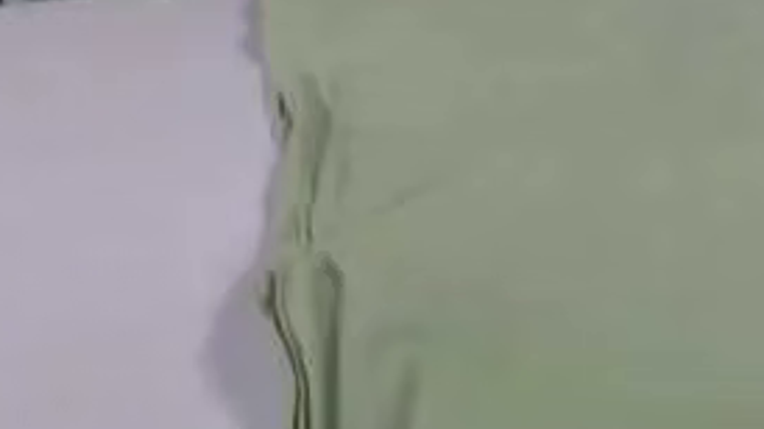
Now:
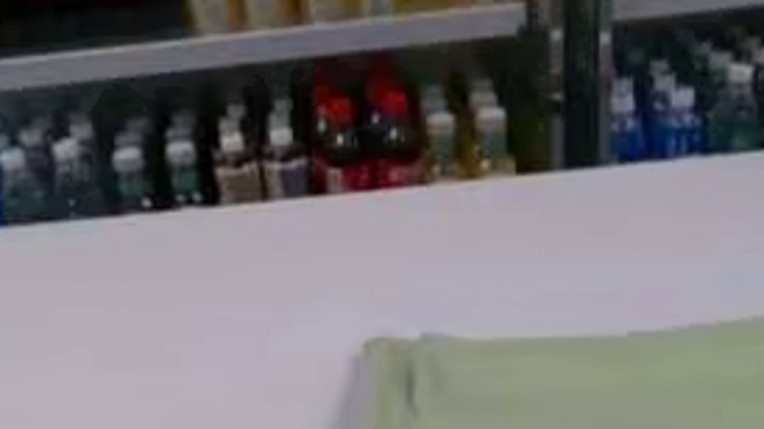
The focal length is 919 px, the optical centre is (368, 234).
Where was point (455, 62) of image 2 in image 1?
out of view
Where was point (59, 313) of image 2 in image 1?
out of view
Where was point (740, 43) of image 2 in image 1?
out of view
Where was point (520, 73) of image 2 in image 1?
out of view
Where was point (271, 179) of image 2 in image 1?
hidden
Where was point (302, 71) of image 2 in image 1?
out of view
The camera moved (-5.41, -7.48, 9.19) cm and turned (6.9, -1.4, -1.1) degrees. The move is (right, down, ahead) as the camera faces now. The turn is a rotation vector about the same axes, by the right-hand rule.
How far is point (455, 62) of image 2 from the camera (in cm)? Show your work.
Match in image 1: out of view, so can't triangulate
Depth ≈ 141.8 cm
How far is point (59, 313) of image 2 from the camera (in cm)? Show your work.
Match in image 1: out of view, so can't triangulate
Depth ≈ 44.6 cm
